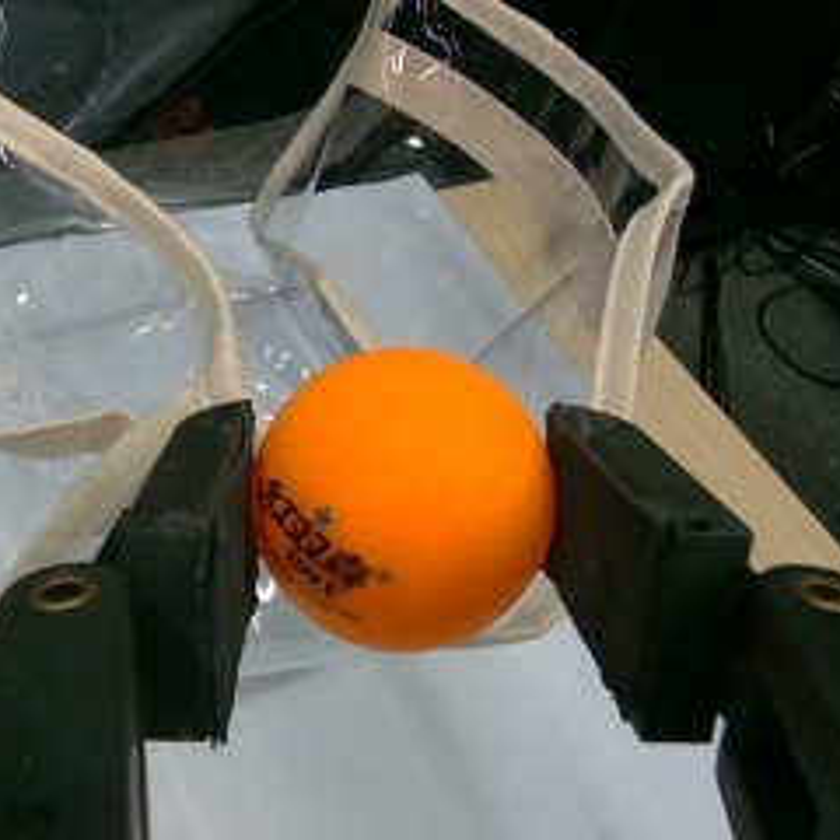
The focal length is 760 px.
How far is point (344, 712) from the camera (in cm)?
30.6
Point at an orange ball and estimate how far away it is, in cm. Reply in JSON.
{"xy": [404, 488], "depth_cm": 7.3}
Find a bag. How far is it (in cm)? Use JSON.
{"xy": [47, 260], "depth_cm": 40.4}
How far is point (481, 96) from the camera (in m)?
0.31
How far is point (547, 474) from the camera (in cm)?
8.6
